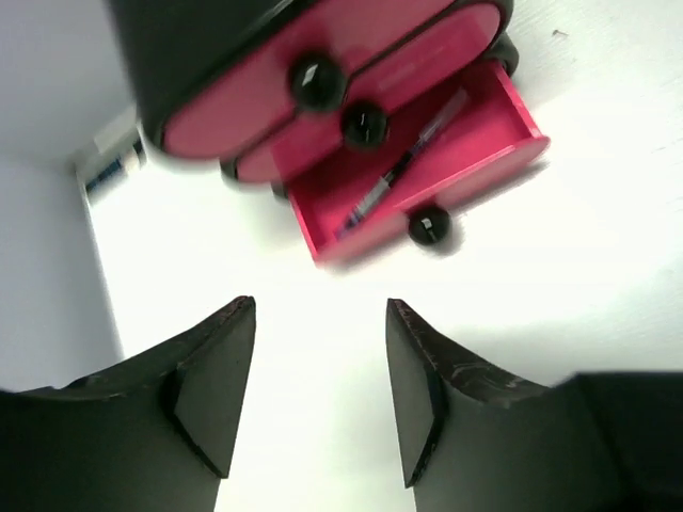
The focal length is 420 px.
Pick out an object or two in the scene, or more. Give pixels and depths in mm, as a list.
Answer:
- open drawer (486, 143): 296 mm
- thin pen (402, 168): 311 mm

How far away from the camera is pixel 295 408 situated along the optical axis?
1.188ft

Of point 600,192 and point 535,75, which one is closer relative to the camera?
point 600,192

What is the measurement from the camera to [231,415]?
12.2cm

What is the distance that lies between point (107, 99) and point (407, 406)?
0.509 m

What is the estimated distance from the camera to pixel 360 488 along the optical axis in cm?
33.2

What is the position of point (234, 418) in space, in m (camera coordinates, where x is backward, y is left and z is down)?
(-0.123, 0.029, 0.047)

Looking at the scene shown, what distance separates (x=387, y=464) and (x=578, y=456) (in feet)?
1.044

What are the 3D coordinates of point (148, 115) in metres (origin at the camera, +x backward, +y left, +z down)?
(-0.206, 0.092, -0.072)

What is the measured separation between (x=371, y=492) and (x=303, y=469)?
62 mm

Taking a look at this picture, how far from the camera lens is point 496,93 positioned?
277 mm

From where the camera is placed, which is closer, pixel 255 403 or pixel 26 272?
pixel 255 403

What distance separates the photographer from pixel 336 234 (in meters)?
0.337

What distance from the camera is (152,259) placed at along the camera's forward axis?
1.477 feet

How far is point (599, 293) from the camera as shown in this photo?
27.2 cm

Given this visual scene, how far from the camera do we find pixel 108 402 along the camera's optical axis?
0.057 metres

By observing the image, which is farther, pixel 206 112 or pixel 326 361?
pixel 326 361

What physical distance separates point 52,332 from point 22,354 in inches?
1.52
